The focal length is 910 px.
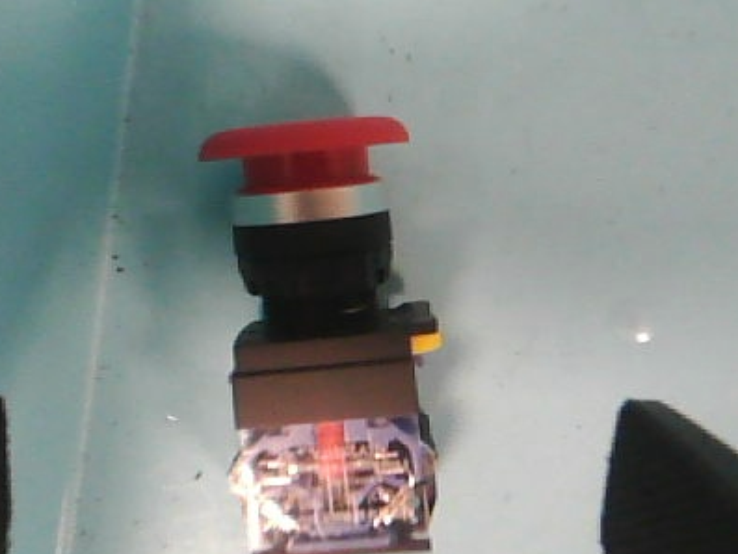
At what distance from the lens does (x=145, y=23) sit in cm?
19.2

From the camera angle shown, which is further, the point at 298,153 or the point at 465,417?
the point at 465,417

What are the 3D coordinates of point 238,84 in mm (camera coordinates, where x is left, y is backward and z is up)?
(28, -194, 41)

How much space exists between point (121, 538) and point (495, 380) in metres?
0.09

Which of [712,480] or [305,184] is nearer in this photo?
[712,480]

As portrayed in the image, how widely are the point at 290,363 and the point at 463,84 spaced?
0.248 ft

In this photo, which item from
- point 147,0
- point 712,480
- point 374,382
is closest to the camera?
point 712,480

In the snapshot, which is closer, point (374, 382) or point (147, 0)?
point (374, 382)

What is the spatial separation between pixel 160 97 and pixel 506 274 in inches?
3.31

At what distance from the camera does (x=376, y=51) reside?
0.642 feet

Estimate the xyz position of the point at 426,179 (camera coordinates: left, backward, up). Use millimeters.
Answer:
(-12, -199, 21)

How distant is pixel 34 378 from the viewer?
0.16 m

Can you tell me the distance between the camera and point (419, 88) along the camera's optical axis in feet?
0.65

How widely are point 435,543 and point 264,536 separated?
5.4 centimetres

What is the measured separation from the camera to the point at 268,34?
0.636 ft

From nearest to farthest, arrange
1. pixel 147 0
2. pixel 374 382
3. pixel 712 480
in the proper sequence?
pixel 712 480 < pixel 374 382 < pixel 147 0

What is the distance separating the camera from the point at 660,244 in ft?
0.67

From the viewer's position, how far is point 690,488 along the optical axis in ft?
0.33

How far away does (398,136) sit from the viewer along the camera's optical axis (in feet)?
0.58

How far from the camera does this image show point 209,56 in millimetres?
194

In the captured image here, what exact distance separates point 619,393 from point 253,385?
3.43 inches

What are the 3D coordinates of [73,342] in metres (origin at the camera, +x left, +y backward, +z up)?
(0.060, -0.182, -0.013)

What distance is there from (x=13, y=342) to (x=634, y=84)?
136mm
